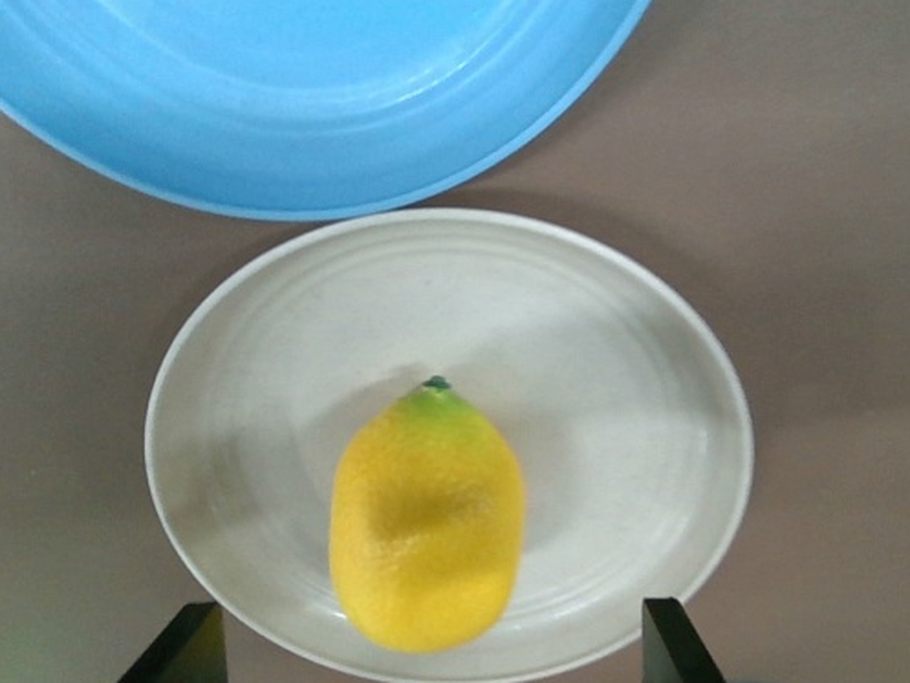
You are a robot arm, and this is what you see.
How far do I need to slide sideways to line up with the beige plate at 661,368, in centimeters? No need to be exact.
That's 7 centimeters to the right.

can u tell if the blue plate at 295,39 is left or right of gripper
Hmm, left.

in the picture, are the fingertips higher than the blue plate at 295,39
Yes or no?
No.

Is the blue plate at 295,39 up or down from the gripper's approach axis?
Move the gripper up.

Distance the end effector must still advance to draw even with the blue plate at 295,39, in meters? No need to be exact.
About 0.03 meters.

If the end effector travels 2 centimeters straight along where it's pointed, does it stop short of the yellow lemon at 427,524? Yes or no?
yes

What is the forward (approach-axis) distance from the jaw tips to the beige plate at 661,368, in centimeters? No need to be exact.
6 centimeters in the pointing direction.

